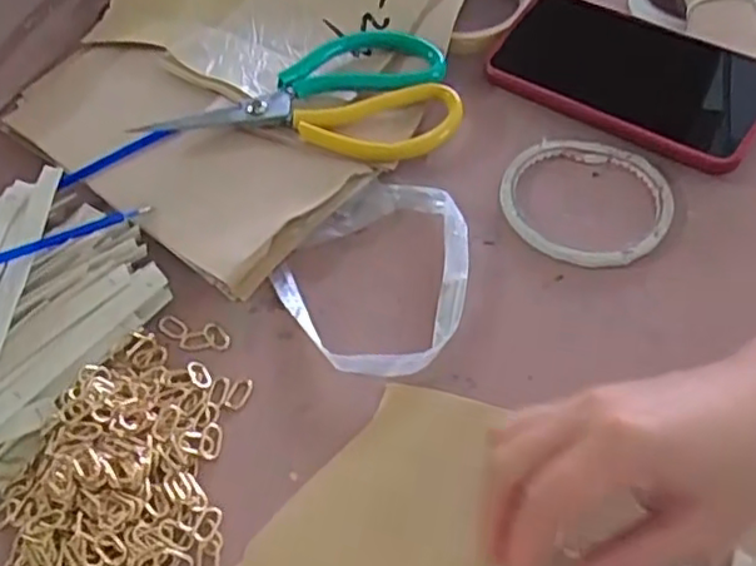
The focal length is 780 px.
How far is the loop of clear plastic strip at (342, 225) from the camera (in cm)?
41.9
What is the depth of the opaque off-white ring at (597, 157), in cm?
44.3
